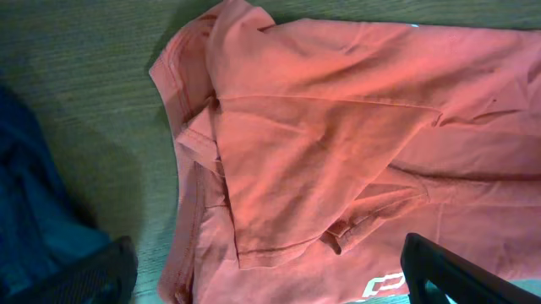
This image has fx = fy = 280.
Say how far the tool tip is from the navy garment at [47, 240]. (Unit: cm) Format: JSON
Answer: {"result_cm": 19.9}
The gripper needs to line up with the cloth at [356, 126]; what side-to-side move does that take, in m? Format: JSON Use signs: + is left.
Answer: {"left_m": -0.074}
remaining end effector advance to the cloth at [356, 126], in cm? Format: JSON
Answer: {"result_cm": 15.5}
